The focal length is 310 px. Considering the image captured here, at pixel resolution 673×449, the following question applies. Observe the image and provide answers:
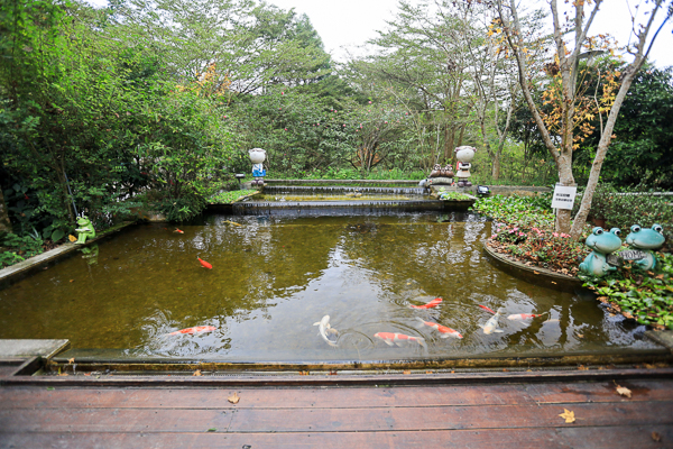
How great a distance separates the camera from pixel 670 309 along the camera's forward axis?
263 cm

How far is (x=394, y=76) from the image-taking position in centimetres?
1380

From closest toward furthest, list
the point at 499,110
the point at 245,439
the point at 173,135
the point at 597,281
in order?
the point at 245,439 → the point at 597,281 → the point at 173,135 → the point at 499,110

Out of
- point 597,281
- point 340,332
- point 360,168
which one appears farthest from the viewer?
point 360,168

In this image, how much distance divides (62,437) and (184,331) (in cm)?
106

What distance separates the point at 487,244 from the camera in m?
4.81

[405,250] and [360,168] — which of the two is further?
[360,168]

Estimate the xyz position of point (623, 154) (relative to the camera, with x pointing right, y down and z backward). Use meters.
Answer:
(7.50, -1.83, -8.17)

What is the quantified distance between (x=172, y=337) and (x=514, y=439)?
2514mm

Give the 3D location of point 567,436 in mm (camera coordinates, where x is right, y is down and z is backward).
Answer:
(1185, 1087, -1606)

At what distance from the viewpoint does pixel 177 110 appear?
5812 mm

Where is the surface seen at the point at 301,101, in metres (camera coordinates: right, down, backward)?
(-1.49, -5.20, -13.22)

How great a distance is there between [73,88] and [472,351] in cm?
592

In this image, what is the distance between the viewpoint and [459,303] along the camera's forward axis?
10.6ft

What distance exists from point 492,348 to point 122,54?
290 inches

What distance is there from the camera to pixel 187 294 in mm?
3445

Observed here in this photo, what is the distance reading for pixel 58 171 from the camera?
495 cm

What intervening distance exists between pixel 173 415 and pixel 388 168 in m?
15.1

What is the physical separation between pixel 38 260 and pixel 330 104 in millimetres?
14124

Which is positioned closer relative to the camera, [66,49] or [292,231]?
[66,49]

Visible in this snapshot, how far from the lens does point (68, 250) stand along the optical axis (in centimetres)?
476

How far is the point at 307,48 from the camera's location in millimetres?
14406

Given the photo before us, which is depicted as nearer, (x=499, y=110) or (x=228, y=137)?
(x=228, y=137)
